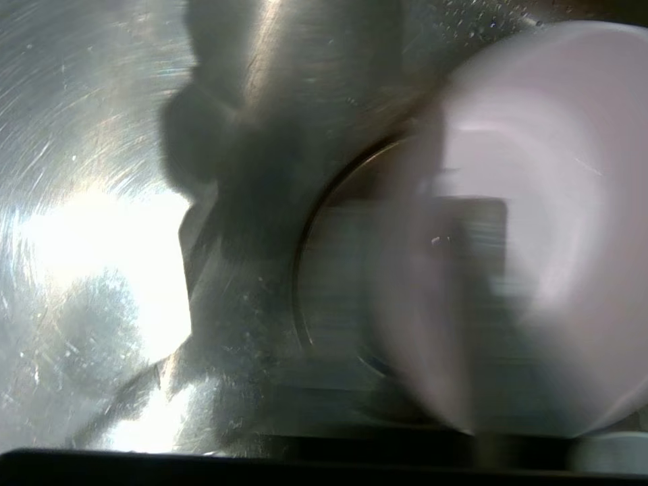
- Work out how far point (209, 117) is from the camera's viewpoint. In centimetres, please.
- approx. 14.6 centimetres
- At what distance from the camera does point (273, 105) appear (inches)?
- approx. 5.9 inches
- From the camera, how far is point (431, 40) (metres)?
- approx. 0.155 metres
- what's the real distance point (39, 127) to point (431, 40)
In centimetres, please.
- approx. 13.0 centimetres
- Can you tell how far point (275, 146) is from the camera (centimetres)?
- approx. 15.3 centimetres
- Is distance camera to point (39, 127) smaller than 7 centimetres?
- no
